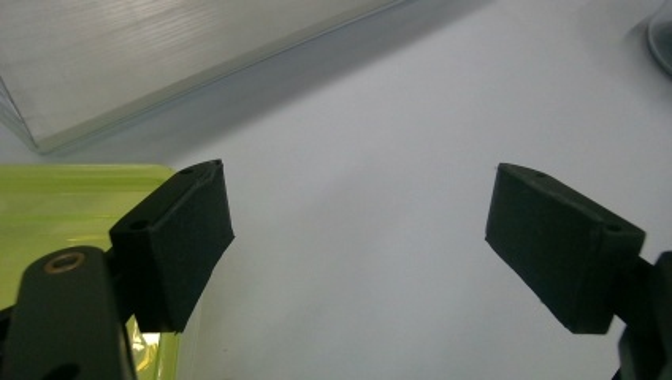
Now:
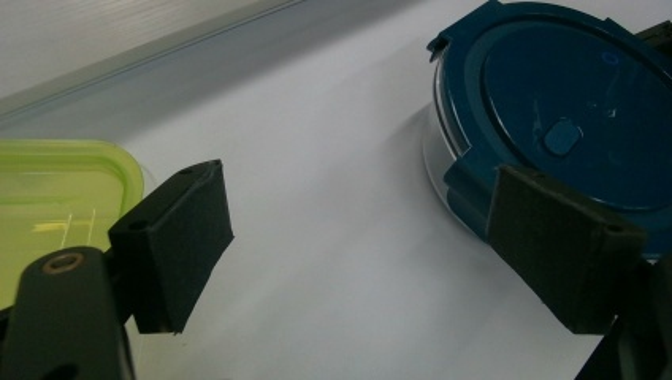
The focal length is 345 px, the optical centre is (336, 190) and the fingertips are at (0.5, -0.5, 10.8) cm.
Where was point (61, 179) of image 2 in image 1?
[119, 198]
